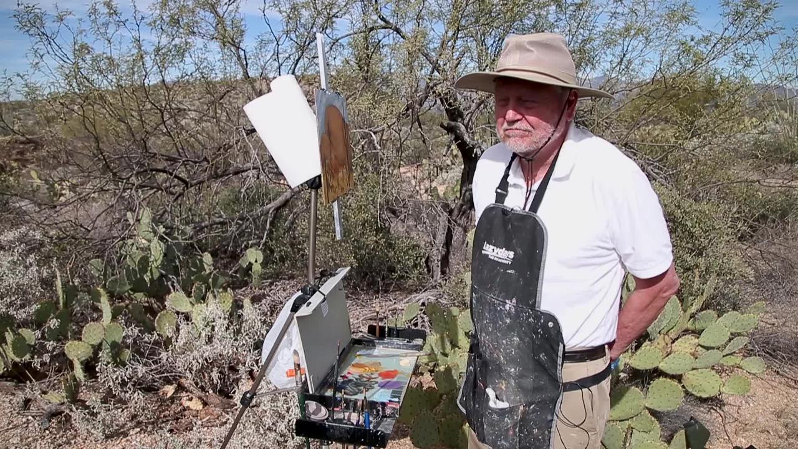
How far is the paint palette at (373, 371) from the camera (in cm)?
188.4
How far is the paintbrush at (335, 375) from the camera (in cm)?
167.4
